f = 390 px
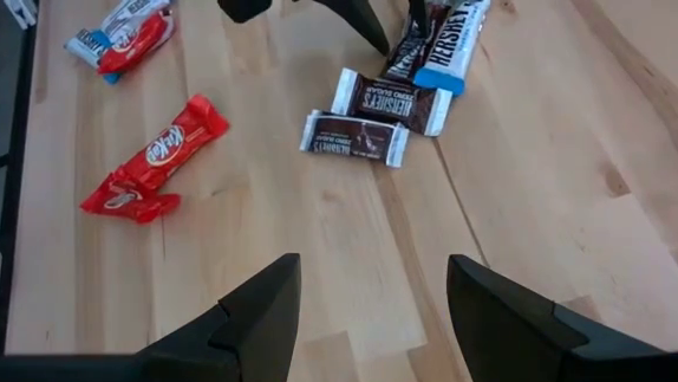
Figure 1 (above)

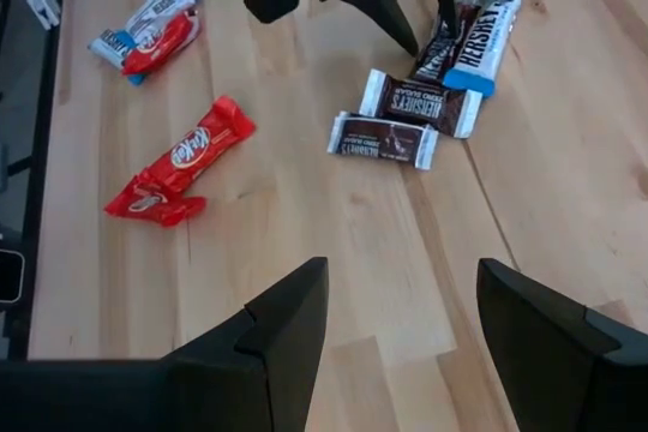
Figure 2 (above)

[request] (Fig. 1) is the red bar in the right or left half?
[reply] left
